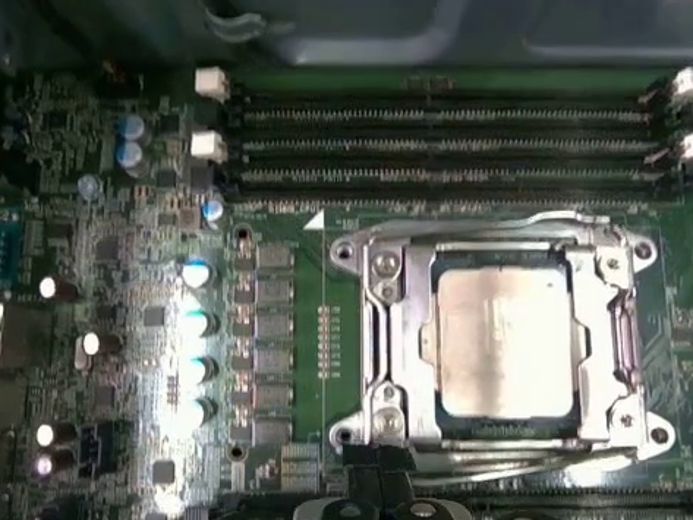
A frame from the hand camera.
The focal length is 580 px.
> If I'm looking through this camera, how far away is the green board at [136, 301], in mm? A rough figure will do. Just the number.
182
> How far from the camera would you say the cpu at [504, 337] is, in mm? A rough figure will do. Just the number.
173
> Tell me how far into the scene the spot at [381, 306] sits, measured from the camera. [mm] A rough figure will do. Just the number.
178
